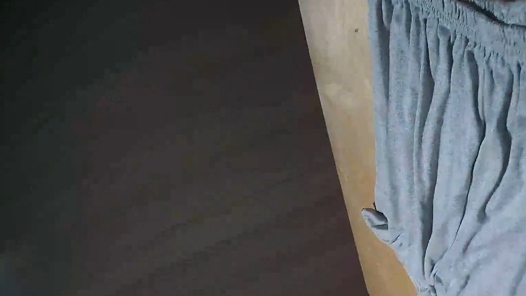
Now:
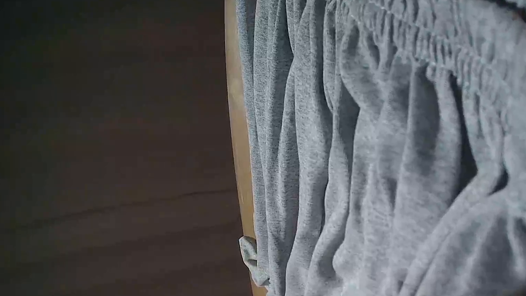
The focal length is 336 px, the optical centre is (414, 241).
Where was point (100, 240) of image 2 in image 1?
[204, 242]
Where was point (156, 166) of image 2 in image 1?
[241, 166]
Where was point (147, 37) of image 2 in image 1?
[204, 54]
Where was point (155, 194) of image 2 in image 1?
[245, 190]
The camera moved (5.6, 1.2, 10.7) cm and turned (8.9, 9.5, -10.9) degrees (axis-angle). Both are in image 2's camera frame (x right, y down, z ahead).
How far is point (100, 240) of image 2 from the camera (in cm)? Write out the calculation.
Match in image 1: (204, 242)
Lens distortion: too large to triangulate
Depth ≈ 95.8 cm
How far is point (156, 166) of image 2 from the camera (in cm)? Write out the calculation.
Match in image 1: (241, 166)
Lens distortion: too large to triangulate
Depth ≈ 93.2 cm
